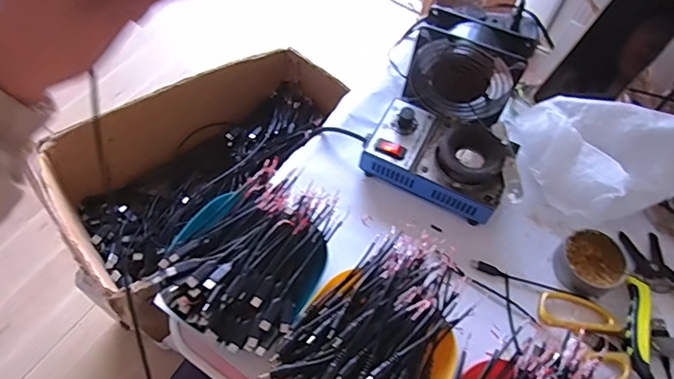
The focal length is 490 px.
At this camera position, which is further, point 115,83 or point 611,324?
point 115,83

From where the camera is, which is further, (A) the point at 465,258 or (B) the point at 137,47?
(B) the point at 137,47

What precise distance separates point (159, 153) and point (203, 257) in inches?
17.46

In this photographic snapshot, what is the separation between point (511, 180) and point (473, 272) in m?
0.10

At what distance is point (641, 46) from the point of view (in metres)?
0.52

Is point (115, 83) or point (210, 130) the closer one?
point (210, 130)

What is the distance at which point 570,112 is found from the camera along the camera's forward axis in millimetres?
546

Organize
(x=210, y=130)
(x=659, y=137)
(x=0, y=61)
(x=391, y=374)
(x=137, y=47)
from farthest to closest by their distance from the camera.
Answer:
1. (x=137, y=47)
2. (x=210, y=130)
3. (x=659, y=137)
4. (x=391, y=374)
5. (x=0, y=61)

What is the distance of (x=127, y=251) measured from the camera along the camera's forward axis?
72.4 cm

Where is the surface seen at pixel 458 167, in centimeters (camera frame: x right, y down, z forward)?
(12.5, -2.3, 50.6)

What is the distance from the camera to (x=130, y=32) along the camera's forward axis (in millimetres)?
1259

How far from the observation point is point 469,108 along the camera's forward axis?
0.57 meters

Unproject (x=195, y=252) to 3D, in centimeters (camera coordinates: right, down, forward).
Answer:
(-12.8, 5.7, 44.3)

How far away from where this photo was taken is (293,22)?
1.49 meters

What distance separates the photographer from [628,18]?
0.52 m

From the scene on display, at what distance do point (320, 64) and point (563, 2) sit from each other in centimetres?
87.4

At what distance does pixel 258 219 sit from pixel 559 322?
30.2 centimetres

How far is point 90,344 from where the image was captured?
931mm

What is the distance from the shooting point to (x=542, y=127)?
55.1cm

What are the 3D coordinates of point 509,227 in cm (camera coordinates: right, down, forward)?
(18.6, 4.1, 53.0)

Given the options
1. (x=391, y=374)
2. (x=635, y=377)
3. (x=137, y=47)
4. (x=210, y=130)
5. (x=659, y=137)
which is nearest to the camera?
(x=391, y=374)

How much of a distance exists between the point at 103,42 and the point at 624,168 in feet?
1.61

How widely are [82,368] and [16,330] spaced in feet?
0.48
